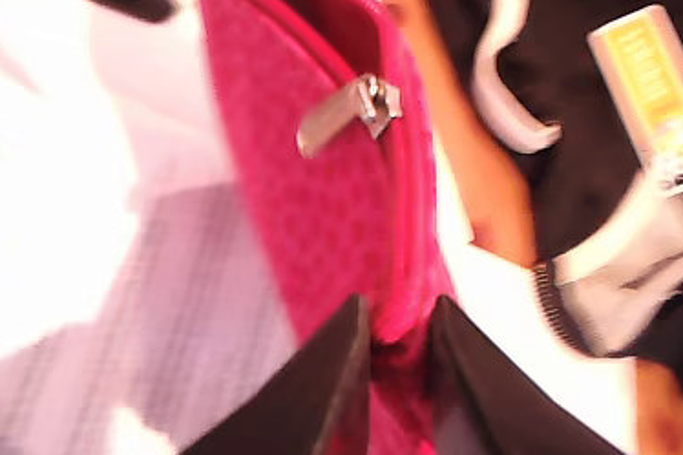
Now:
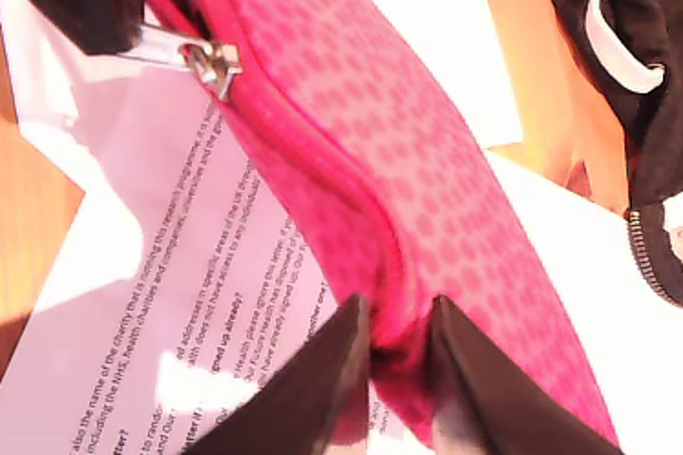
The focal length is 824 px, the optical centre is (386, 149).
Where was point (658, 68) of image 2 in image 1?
[555, 125]
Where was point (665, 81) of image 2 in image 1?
[562, 137]
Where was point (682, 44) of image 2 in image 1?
[574, 103]
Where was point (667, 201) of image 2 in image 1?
[570, 253]
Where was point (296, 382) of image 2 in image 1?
on the gripper
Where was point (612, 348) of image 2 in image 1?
hidden
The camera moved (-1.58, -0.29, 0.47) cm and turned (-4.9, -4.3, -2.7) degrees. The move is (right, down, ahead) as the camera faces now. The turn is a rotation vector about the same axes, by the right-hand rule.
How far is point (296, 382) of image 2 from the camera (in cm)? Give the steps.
In image 1: it moves with the camera, so can't triangulate
Depth ≈ 9.9 cm
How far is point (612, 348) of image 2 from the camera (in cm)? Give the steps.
In image 1: hidden, so can't triangulate
Depth ≈ 37.1 cm
